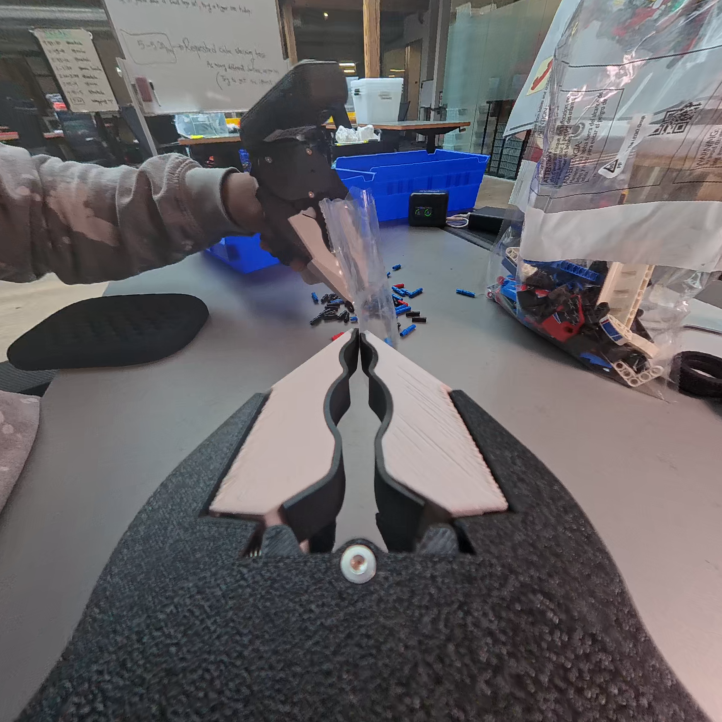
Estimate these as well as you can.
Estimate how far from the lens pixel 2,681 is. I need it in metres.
Around 0.133 metres.
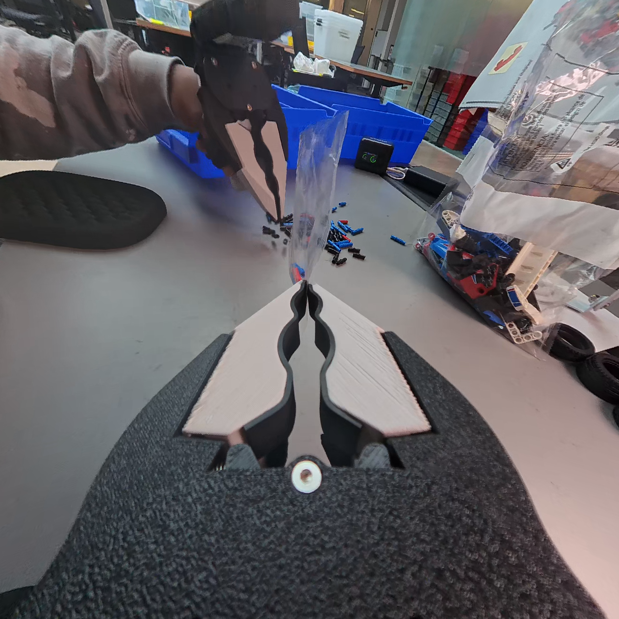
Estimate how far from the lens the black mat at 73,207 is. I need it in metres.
Around 0.276 metres.
